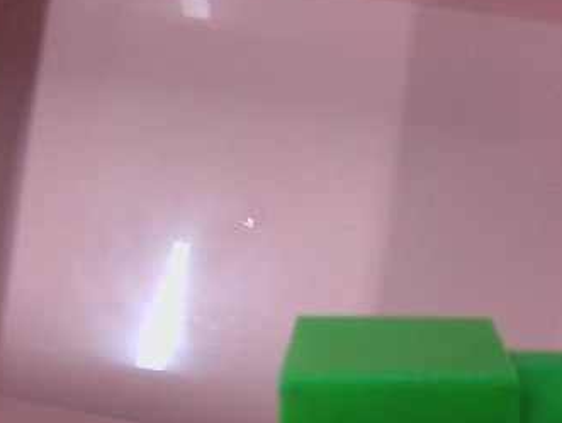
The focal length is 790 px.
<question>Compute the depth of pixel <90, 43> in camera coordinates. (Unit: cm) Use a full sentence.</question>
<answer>Looking through the camera, pixel <90, 43> is about 40.8 cm away.</answer>
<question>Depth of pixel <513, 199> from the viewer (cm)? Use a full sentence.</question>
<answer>The distance from the camera to pixel <513, 199> is 35.8 cm.</answer>
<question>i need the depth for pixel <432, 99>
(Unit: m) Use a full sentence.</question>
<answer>The estimated depth of pixel <432, 99> from the camera is 0.367 m.</answer>
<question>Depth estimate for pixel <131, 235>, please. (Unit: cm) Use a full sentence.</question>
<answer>Pixel <131, 235> appears at a camera distance of 40.3 cm.</answer>
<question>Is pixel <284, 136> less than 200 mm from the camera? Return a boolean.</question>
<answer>False</answer>
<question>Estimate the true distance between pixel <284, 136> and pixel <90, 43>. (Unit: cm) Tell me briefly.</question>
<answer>Straight-line distance, pixel <284, 136> to pixel <90, 43>: 10.8 cm.</answer>
